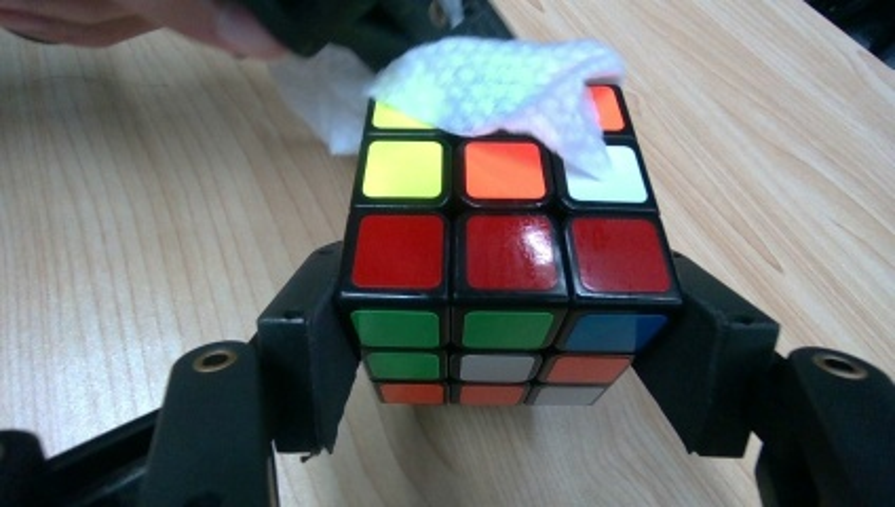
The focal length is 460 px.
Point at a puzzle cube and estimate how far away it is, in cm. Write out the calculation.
Pixel: (503, 286)
Edge pixels: (343, 267), (663, 238)
Span in the image = sqrt((663 - 343)^2 + (267 - 238)^2) = 321 px
Real span ≈ 4.9 cm
Distance from the camera = focal length * real span / span in the image = 460 * 4.9 / 321 = 7.0 cm
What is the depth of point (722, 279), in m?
0.176
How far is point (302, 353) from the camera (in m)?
0.064
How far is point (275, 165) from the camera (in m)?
0.171
